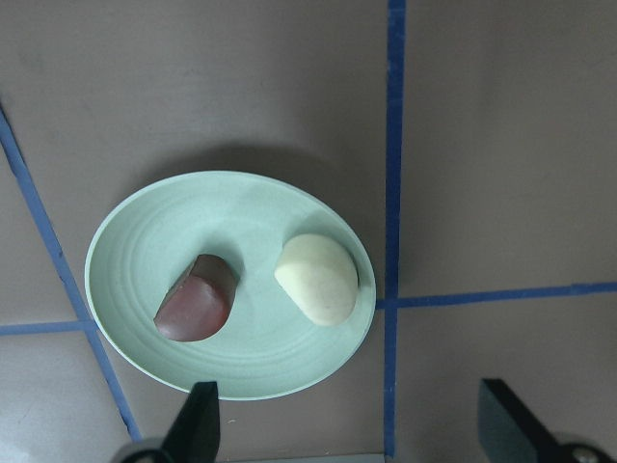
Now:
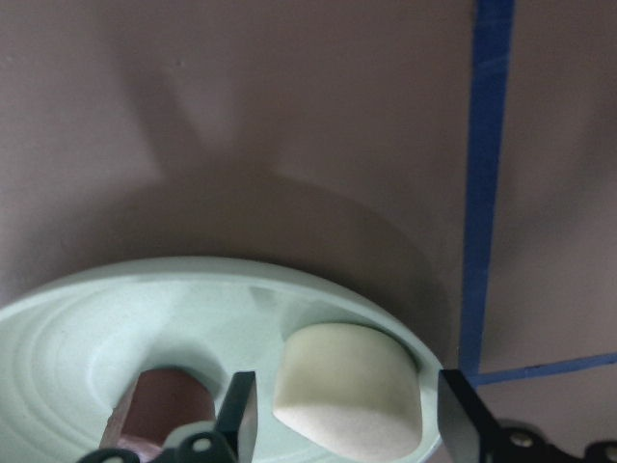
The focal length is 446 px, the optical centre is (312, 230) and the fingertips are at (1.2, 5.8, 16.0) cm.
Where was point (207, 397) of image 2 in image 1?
[233, 279]
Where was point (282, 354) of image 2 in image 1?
[282, 251]
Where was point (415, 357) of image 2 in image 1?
[358, 265]
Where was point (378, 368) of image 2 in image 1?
[334, 254]
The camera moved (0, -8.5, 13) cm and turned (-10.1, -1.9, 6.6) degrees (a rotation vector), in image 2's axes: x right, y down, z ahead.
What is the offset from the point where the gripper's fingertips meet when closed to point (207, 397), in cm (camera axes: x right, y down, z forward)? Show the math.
Match in image 1: (233, 279)
Lens distortion: small
Corrected for the turn = (233, 279) rotated by (10.1, 1.9, -6.6) degrees = (250, 208)
Disparity in y = 208 − 397 = -189 px
Pixels from centre = 208 − 230 = -22 px
Depth = (focal length × move down − pixels from centre × move ahead) / disparity = (446 × (-8.5) − (-22) × 13) / (-189) = (-3791 − (-286)) / (-189) = -3505 / (-189) = 18.5 cm
Right of the camera = (x − centre x) × depth / focal length = (207 − 312) × 18.5 / 446 = -4.4 cm
Down from the camera = (y − centre y) × depth / focal length = (397 − 230) × 18.5 / 446 = 6.9 cm
Offset = (right, down, depth) − fingertips = (-4.4, 6.9, 18.5) − (1.2, 5.8, 16.0) = (-5.6, 1.1, 2.5) cm
Between the fingers? no
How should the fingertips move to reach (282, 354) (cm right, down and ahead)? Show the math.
Match in image 1: (282, 251)
Lens distortion: small
Corrected for the turn = (282, 251) rotated by (10.1, 1.9, -6.6) degrees = (295, 175)
Disparity in y = 175 − 354 = -179 px
Pixels from centre = 175 − 230 = -55 px
Depth = (focal length × move down − pixels from centre × move ahead) / disparity = (446 × (-8.5) − (-55) × 13) / (-179) = (-3791 − (-715)) / (-179) = -3076 / (-179) = 17.2 cm
Right of the camera = (x − centre x) × depth / focal length = (282 − 312) × 17.2 / 446 = -1.2 cm
Down from the camera = (y − centre y) × depth / focal length = (354 − 230) × 17.2 / 446 = 4.8 cm
Offset = (right, down, depth) − fingertips = (-1.2, 4.8, 17.2) − (1.2, 5.8, 16.0) = (-2.4, -1.0, 1.2) cm
Between the fingers? maybe
